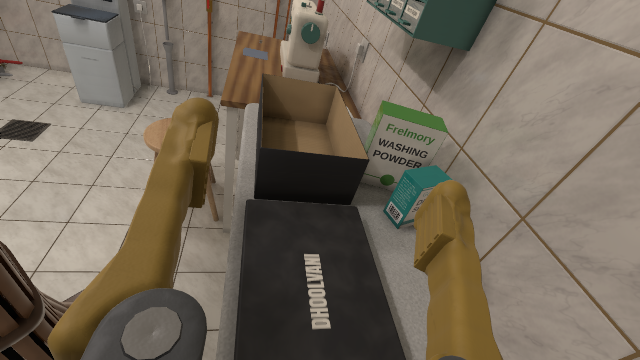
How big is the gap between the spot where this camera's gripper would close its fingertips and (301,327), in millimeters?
276

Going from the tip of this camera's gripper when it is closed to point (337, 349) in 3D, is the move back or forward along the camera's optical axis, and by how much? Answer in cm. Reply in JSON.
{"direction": "forward", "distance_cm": 19.7}

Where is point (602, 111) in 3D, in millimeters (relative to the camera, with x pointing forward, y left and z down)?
(376, -371, -90)

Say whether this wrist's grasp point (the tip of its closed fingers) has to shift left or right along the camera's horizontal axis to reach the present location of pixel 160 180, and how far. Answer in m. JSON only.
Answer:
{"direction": "left", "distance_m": 0.049}

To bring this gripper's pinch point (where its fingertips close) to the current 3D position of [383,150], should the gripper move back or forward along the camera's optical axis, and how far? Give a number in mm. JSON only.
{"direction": "forward", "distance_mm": 450}

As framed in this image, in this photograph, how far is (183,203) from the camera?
0.086 m

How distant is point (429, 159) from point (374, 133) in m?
0.126

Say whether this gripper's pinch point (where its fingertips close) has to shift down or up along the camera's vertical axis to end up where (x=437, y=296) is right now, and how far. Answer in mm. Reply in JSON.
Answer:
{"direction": "down", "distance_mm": 45}

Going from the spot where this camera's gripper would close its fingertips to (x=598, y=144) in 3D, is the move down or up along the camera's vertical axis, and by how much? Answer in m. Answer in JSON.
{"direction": "up", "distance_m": 0.040}

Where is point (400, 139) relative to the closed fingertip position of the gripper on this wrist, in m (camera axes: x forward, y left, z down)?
(0.430, -0.156, -0.073)

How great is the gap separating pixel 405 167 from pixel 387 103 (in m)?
0.138

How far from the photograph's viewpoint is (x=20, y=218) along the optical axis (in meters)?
1.306

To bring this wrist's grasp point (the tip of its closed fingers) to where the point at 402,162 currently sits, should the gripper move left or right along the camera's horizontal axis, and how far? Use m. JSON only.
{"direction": "right", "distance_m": 0.169}

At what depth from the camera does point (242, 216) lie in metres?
0.492

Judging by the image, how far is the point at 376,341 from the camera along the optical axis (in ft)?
1.148

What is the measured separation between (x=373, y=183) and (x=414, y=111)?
0.174 metres

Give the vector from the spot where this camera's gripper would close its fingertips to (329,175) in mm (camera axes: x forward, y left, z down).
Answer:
(380, -14, -1)

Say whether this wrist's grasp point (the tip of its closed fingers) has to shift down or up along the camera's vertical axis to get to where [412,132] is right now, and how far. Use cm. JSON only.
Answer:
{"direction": "up", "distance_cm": 8.5}

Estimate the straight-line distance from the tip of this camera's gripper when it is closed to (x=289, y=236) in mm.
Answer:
322

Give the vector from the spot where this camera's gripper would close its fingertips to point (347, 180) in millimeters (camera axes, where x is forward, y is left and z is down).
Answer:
(395, -48, 8)
